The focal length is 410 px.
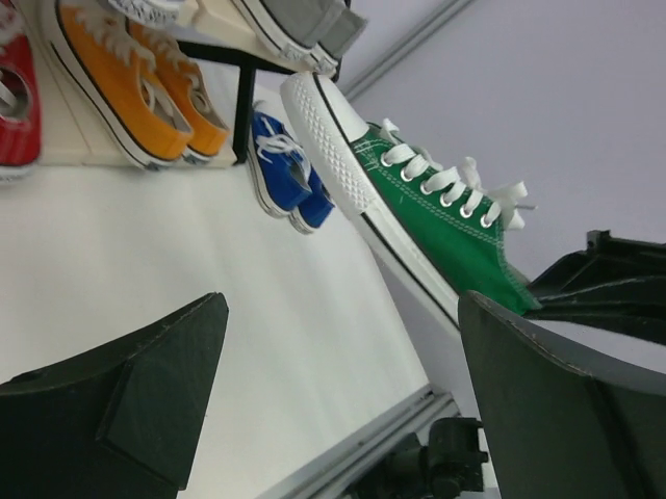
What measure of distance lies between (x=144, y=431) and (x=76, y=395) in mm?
28

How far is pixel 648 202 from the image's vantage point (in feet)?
2.236

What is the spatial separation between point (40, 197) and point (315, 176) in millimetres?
425

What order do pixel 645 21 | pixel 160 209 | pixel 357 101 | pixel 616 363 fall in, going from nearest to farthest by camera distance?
pixel 616 363, pixel 160 209, pixel 645 21, pixel 357 101

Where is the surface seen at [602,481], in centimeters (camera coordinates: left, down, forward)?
(-4.5, 4.0, 6.9)

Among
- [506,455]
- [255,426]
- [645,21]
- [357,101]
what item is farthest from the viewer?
[357,101]

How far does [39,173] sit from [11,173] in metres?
0.078

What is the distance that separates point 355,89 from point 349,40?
1.811ft

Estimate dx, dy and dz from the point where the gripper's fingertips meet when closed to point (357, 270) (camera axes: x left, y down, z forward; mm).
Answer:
(-37, 22, 662)

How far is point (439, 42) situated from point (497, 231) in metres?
0.773

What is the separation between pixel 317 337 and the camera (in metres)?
0.620

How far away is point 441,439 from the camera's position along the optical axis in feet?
1.734

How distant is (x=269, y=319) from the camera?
0.558 m

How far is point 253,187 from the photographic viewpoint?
2.207 feet

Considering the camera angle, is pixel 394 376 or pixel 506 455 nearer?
pixel 506 455

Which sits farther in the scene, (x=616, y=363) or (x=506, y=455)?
(x=506, y=455)

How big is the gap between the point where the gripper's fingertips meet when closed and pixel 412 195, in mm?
127

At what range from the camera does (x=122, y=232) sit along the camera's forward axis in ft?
1.461

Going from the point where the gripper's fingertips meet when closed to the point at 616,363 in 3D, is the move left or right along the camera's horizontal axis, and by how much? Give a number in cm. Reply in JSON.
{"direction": "right", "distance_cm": 5.6}

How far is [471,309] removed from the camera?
0.437 feet

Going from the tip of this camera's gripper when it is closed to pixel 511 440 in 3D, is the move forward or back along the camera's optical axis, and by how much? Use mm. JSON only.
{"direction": "back", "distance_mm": 47}

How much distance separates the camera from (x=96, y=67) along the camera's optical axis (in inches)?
17.55

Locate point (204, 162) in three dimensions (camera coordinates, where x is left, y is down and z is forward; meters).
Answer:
(0.178, -0.117, 0.540)

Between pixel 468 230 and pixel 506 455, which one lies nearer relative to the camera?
pixel 506 455

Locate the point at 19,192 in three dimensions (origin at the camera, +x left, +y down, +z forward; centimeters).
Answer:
(30.2, -5.4, 38.0)

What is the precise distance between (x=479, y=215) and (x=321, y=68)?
0.298 meters

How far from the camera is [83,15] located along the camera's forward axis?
46.1 centimetres
